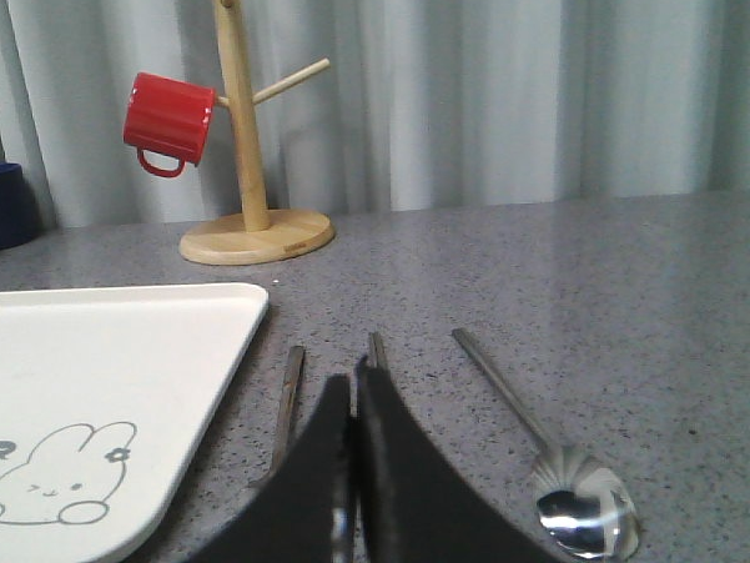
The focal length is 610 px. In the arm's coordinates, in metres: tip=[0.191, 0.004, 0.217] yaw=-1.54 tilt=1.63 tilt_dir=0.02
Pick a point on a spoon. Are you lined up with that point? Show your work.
Spoon: pixel (584, 506)
Going straight down, the gripper lands: below the picture
Gap right in the picture ≈ 0.078 m
Gap up in the picture ≈ 0.095 m
Picture right, in the arm's axes = (cos(yaw), sin(yaw)) = (cos(-1.54), sin(-1.54)) = (0.031, -1.000)
Picture up, in the arm's axes = (-sin(yaw), cos(yaw)) = (1.000, 0.031)
Move = gap right · picture right + gap up · picture up = 0.078 · (0.031, -1.000) + 0.095 · (1.000, 0.031) = (0.097, -0.075) m
Goal = tip + move = (0.191, 0.004) + (0.097, -0.075) = (0.288, -0.071) m
Distance to move = √(0.097² + (-0.075)²) = 0.123 m
Lined up (within 0.02 m)? 0.123 ≥ 0.02, so no
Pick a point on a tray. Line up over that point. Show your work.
Tray: pixel (89, 388)
Going straight down, the gripper lands: below the picture
Gap right in the picture ≈ -0.162 m
Gap up in the picture ≈ 0.212 m
Picture right, in the arm's axes = (cos(yaw), sin(yaw)) = (cos(-1.54), sin(-1.54)) = (0.031, -1.000)
Picture up, in the arm's axes = (-sin(yaw), cos(yaw)) = (1.000, 0.031)
Move = gap right · picture right + gap up · picture up = -0.162 · (0.031, -1.000) + 0.212 · (1.000, 0.031) = (0.207, 0.169) m
Goal = tip + move = (0.191, 0.004) + (0.207, 0.169) = (0.398, 0.173) m
Distance to move = √(0.207² + 0.169²) = 0.267 m
Lined up already (within 0.02 m)? 0.267 ≥ 0.02, so no
